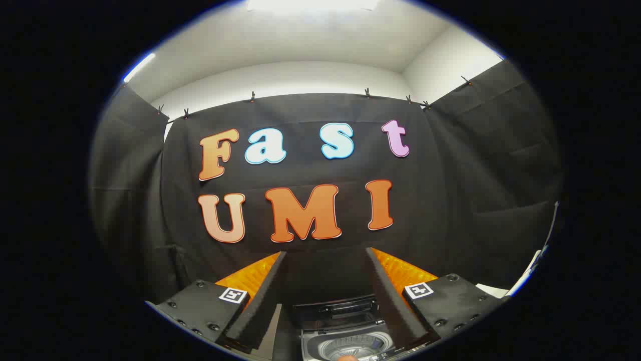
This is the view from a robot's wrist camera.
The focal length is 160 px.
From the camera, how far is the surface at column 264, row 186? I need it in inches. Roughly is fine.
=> 31 in
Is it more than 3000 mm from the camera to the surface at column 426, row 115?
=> no
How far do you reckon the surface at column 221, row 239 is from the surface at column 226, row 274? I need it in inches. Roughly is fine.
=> 11 in
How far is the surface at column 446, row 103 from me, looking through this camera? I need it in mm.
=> 1027 mm
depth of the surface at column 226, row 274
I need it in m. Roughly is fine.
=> 0.67 m
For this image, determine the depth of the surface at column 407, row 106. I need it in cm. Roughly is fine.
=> 114 cm
